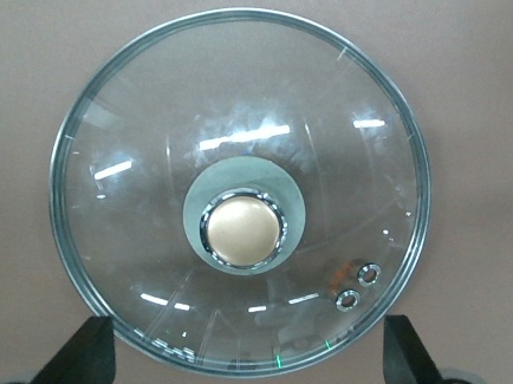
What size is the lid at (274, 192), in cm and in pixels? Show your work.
Real span ≈ 23.9 cm
Edges: (51, 192), (428, 192)
Span in pixels = 428 - 51 = 377 px
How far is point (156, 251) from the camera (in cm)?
29.6
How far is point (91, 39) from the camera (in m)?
0.278
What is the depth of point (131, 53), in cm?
27.9
